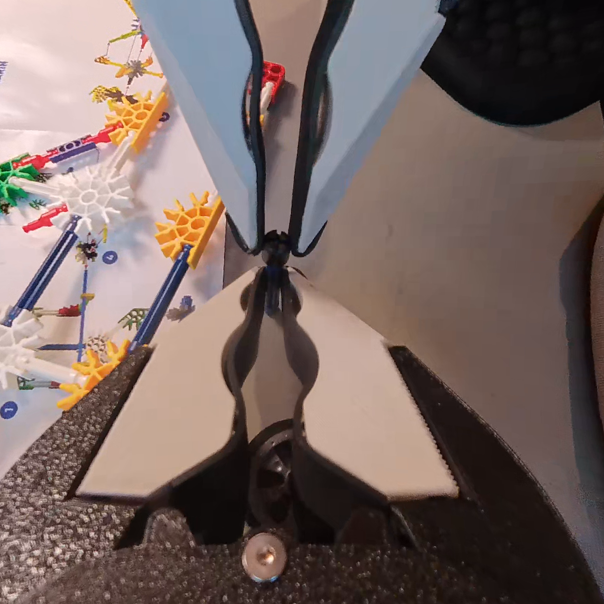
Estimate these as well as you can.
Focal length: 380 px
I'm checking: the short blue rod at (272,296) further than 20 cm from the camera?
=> no
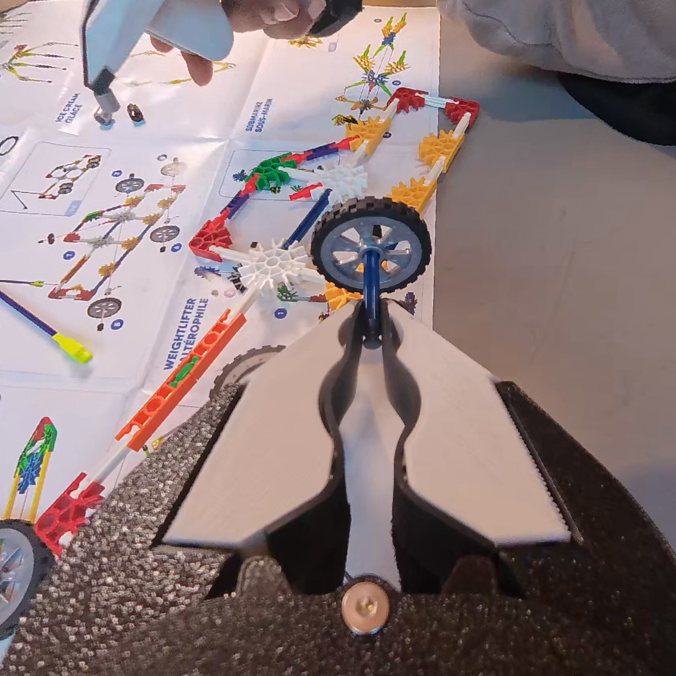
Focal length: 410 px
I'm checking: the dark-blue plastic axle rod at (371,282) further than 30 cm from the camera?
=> no
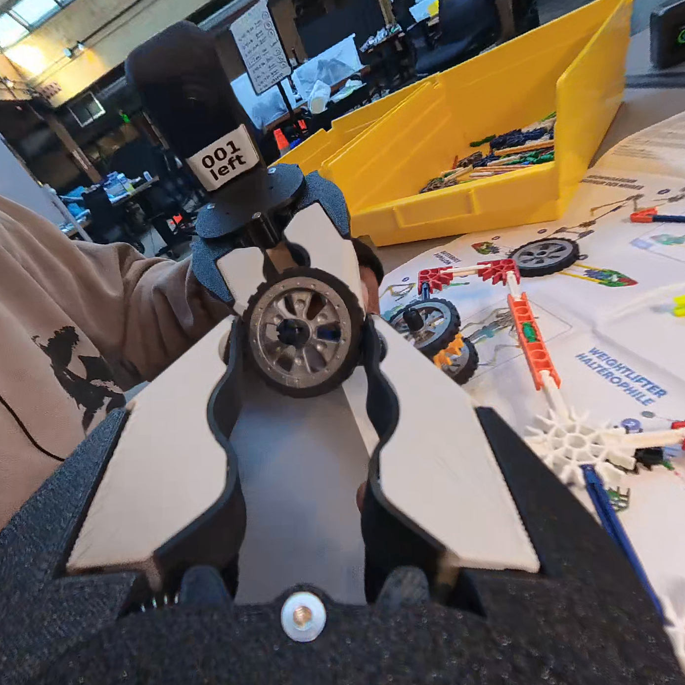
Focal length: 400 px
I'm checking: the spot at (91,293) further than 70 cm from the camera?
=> no
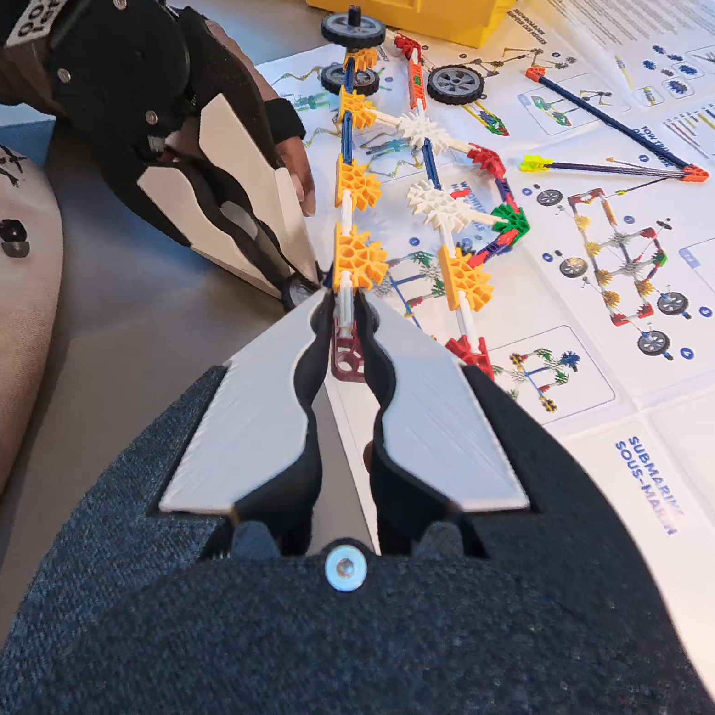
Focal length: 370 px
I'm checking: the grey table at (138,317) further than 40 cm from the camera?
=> no
